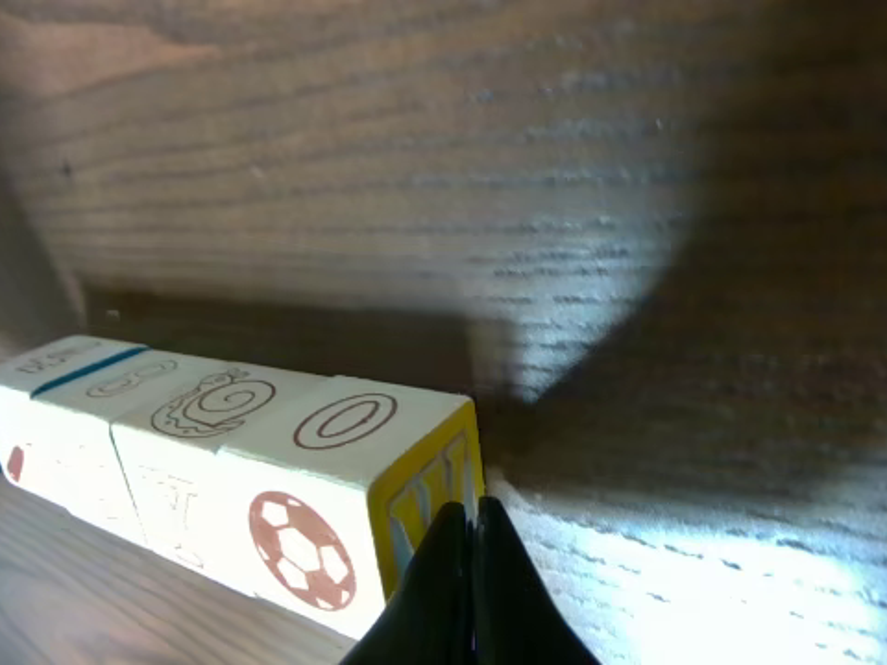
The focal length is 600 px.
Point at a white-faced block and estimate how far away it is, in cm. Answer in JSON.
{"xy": [339, 477], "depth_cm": 8.0}
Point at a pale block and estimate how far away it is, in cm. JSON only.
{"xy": [2, 386], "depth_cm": 12.4}
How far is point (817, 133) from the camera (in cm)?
6.4
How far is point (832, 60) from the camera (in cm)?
6.1
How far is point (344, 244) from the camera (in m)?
0.103
